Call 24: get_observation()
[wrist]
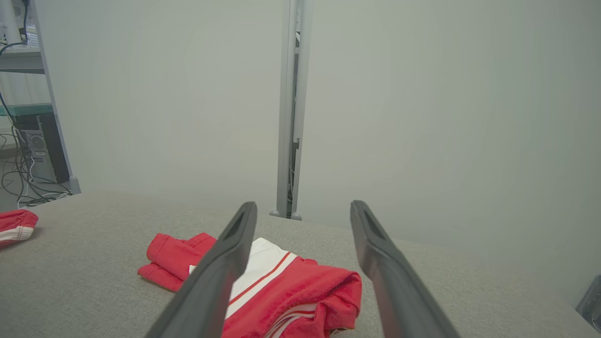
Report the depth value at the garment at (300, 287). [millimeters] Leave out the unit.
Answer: 207
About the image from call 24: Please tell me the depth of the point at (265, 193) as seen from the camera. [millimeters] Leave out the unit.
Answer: 806
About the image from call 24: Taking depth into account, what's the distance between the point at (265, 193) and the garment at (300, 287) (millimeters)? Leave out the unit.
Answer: 615
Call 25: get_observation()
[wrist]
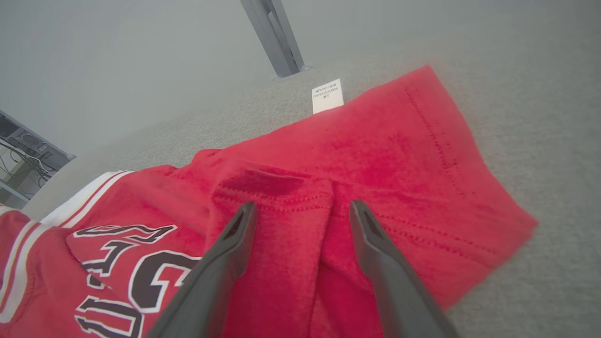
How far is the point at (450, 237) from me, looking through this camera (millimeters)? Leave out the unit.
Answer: 96
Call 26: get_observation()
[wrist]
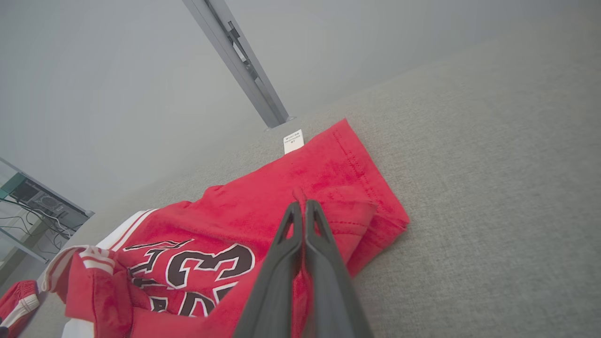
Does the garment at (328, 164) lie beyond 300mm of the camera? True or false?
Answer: False.
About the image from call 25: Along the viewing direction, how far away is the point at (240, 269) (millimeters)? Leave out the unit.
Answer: 84
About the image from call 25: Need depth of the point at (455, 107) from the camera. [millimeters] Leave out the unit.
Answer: 116
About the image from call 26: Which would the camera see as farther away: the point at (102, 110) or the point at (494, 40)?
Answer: point at (102, 110)
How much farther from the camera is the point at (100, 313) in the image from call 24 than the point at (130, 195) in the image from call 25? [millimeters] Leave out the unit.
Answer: 49
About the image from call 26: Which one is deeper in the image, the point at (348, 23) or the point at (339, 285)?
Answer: point at (348, 23)
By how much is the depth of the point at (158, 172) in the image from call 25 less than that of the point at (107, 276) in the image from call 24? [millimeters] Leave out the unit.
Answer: 88
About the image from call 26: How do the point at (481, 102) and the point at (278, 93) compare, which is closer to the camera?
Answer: point at (481, 102)
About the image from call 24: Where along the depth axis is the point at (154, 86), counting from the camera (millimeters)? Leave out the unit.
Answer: 773
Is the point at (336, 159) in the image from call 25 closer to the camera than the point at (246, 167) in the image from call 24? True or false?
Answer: True.
